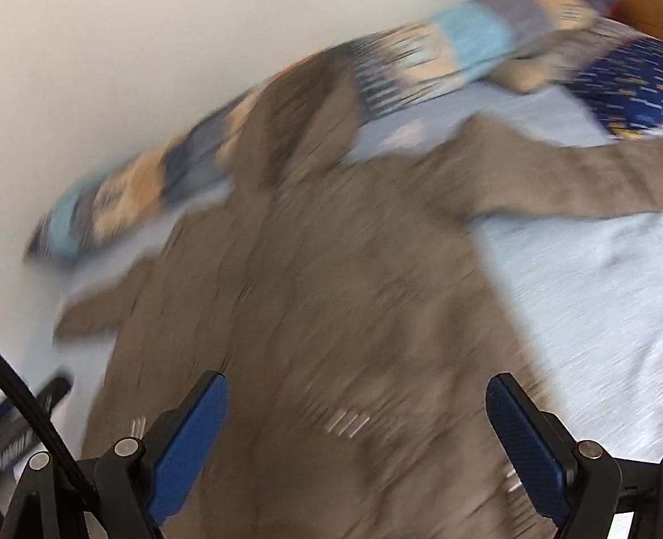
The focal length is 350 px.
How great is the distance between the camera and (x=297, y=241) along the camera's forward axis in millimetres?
439

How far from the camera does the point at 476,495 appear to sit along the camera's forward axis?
0.555ft

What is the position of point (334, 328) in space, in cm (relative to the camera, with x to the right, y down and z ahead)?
(0.2, 5.4, 31.8)

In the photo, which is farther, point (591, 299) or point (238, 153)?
point (238, 153)

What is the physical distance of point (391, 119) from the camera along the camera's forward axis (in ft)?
2.30

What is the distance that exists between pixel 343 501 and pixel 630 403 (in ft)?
0.76

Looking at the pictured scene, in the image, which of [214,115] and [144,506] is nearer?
[144,506]

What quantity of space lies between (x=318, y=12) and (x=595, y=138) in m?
0.94

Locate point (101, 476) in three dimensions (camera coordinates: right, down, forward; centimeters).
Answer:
(-5.3, 4.6, 5.6)

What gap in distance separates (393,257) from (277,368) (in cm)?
15.7

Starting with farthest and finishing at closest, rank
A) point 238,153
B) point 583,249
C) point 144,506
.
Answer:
point 238,153
point 583,249
point 144,506

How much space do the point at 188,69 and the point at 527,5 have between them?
1.07m

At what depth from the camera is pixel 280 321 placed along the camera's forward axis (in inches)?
13.96

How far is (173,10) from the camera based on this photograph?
0.86 meters

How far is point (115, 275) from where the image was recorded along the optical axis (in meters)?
0.77

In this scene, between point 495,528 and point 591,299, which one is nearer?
point 495,528

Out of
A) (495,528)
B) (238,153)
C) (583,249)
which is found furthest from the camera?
(238,153)

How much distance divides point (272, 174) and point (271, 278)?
26.1 cm

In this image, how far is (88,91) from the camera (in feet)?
3.32

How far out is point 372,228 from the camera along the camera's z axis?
0.39 metres

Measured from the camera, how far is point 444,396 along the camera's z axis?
224 mm

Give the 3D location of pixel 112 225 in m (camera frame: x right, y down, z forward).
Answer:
(-0.636, -0.129, 0.864)

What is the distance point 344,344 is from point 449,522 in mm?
172
